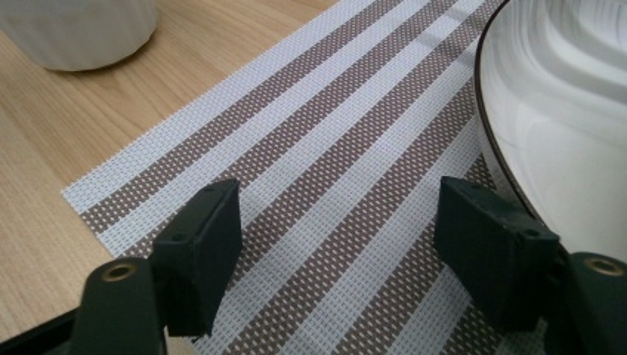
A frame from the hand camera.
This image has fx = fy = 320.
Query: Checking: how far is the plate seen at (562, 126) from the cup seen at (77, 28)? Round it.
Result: around 20 cm
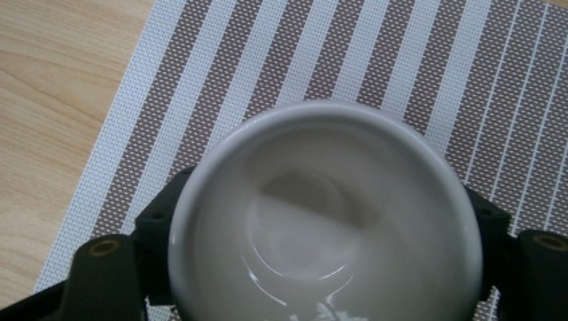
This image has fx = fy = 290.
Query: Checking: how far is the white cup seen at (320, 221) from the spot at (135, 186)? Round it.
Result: around 8 cm
